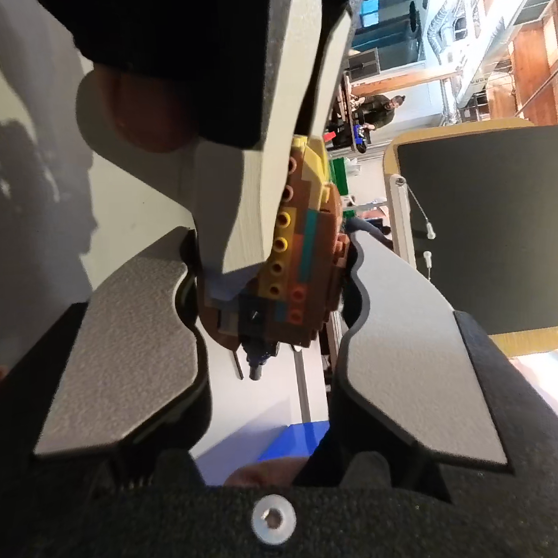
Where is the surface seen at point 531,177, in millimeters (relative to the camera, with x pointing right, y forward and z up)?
(366, 547, 150)

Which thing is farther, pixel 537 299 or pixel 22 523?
pixel 537 299

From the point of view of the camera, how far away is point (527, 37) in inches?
182.04

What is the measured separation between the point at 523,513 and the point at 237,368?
10.17 inches

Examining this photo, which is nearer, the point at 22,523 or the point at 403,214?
the point at 22,523

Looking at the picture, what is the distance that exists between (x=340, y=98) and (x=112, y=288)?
4.724 m

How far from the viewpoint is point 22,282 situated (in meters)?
0.130

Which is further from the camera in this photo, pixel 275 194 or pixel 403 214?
pixel 403 214

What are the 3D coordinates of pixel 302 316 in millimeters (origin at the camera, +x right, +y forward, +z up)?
(7, 125, -12)

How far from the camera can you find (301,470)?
0.118 m

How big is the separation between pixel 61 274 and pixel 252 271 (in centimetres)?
8.4

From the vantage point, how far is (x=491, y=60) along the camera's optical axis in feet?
15.766

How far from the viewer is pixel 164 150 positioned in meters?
0.086

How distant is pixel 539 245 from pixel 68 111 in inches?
23.98

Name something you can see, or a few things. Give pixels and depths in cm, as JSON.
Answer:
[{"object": "model", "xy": [306, 259], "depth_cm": 11.6}]

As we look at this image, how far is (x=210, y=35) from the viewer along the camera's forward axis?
6.9 cm

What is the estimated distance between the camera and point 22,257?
0.427ft

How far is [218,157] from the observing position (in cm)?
8.2
